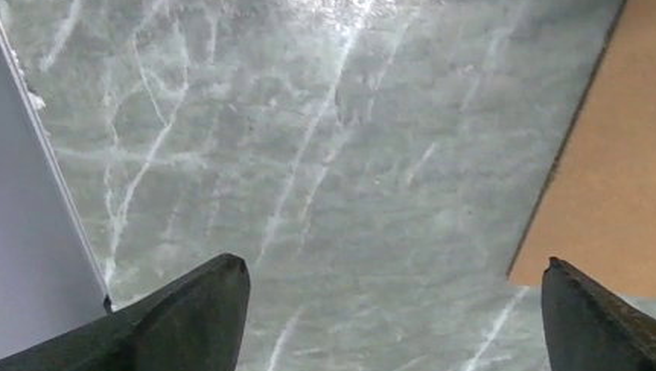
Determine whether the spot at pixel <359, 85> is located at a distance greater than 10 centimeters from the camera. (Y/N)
Y
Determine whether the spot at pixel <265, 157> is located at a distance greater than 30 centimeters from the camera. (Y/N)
N
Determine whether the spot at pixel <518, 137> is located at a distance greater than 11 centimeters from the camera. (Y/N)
Y
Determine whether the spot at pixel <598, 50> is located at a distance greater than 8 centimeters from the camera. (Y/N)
Y
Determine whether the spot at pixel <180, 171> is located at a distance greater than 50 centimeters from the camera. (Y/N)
N
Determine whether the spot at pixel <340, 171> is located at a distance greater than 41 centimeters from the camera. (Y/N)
N
